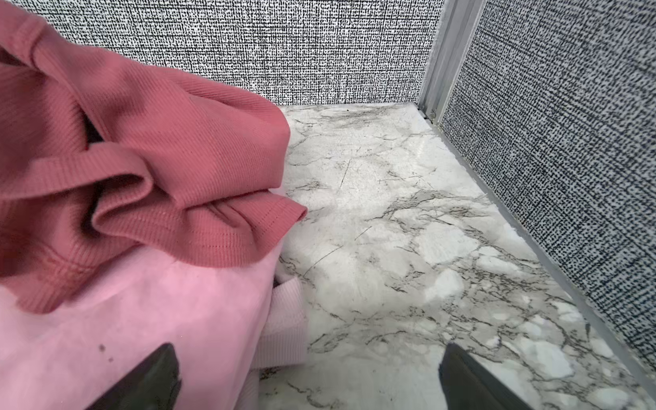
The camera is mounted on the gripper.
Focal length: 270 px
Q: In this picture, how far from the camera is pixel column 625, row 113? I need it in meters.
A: It's roughly 0.239 meters from the lens.
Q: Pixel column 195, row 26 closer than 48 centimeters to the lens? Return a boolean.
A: True
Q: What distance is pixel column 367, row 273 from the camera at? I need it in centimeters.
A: Roughly 21.5 centimeters from the viewpoint.
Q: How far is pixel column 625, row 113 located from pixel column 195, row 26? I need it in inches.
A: About 18.5 inches.
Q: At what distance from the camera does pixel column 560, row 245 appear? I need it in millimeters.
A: Close to 296 millimeters.
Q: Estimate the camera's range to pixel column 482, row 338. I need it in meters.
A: It's 0.188 meters away.
